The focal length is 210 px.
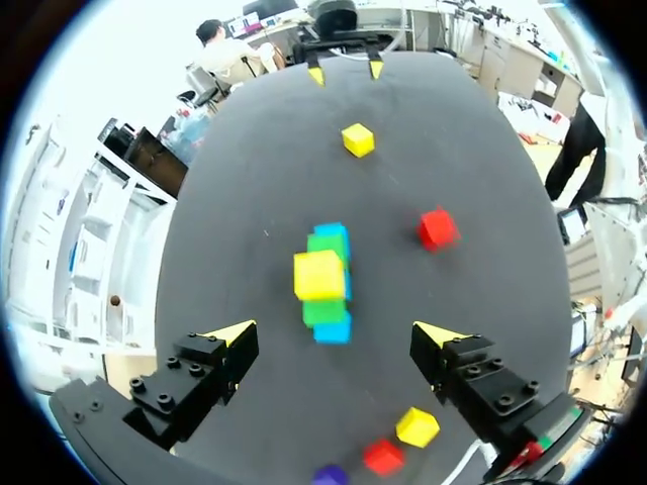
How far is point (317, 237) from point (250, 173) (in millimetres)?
214

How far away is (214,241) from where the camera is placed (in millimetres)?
290

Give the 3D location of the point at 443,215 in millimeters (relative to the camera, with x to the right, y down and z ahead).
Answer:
(117, -34, 203)

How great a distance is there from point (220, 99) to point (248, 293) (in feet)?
7.686

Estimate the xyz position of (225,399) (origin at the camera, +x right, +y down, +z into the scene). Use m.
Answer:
(-0.044, 0.062, 0.062)

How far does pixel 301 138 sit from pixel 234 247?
0.206 meters

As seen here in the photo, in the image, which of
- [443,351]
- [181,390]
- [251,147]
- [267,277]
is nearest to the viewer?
[181,390]

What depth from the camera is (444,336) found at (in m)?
0.083

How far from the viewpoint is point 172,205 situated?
129.5cm

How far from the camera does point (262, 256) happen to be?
0.869 feet

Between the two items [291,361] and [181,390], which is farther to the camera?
[291,361]

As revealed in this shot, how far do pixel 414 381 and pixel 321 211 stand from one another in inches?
9.06

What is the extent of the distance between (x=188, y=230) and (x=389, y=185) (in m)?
0.336

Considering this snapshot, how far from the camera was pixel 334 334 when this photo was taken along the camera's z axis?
0.186 metres

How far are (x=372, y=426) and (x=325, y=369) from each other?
0.092 metres

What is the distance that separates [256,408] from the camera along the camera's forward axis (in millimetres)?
201

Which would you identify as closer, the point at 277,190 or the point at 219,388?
the point at 219,388

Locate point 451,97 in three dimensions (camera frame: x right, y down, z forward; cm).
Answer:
(23.6, -30.0, 29.8)

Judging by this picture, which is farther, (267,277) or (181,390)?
(267,277)

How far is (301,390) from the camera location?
202 millimetres

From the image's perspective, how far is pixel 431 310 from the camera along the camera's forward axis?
20.3cm

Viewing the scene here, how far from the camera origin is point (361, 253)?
24.0 cm

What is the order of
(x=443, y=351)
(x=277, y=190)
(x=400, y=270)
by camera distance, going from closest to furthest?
(x=443, y=351), (x=400, y=270), (x=277, y=190)
